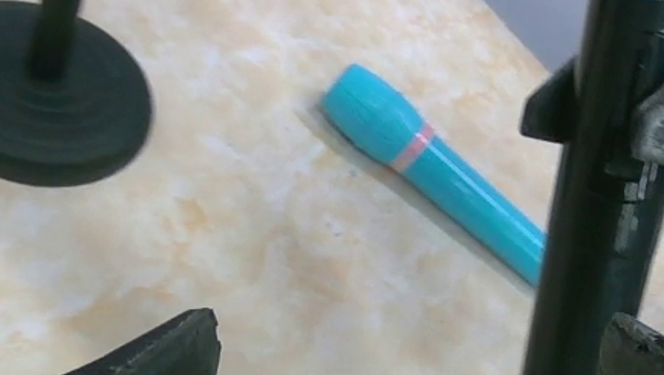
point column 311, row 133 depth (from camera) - 17.3 in.
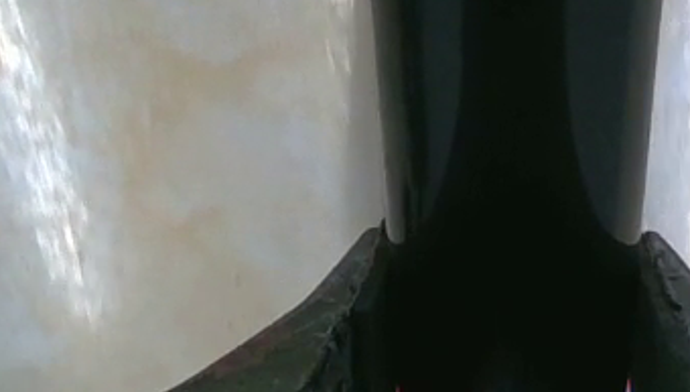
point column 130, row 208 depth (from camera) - 6.4 in.
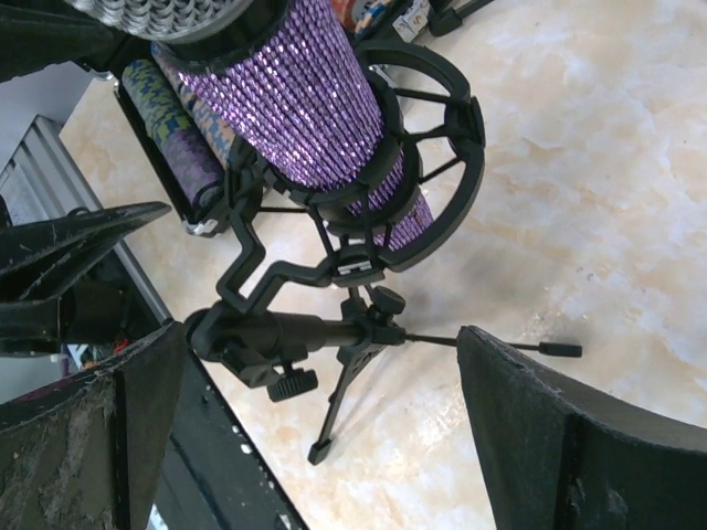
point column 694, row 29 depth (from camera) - 11.1 in.
